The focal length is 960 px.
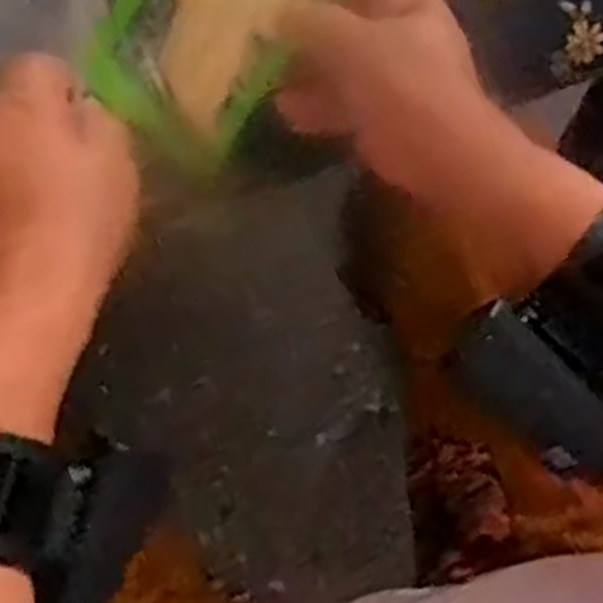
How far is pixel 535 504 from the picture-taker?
0.435 meters

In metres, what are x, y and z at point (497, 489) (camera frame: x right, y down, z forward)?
(0.088, 0.083, 0.446)

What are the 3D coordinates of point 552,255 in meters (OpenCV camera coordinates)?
(0.090, -0.017, 0.341)

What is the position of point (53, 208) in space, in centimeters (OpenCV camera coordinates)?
(-8.7, -3.4, 34.5)

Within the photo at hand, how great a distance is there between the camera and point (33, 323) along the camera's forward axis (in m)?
0.332

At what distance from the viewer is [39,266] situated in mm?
338

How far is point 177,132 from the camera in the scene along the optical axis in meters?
0.406

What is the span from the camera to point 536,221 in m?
0.341

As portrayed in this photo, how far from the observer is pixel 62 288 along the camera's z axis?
1.114 feet

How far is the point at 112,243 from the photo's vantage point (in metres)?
0.357

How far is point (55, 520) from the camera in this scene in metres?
0.335

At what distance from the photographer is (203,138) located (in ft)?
1.306
